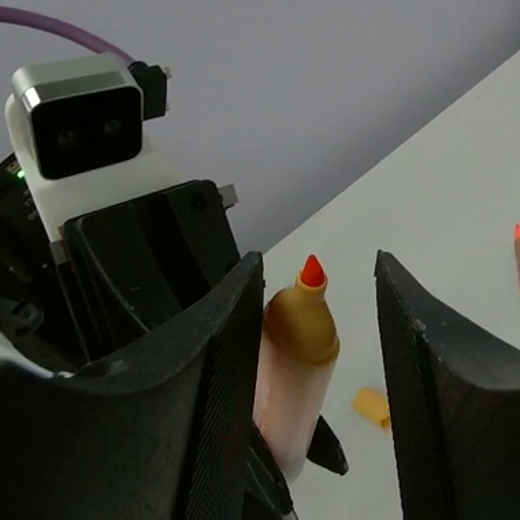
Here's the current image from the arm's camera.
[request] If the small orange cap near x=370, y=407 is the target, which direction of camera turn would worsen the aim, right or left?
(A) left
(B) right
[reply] A
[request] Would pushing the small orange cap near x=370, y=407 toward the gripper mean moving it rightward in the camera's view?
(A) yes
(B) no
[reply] B
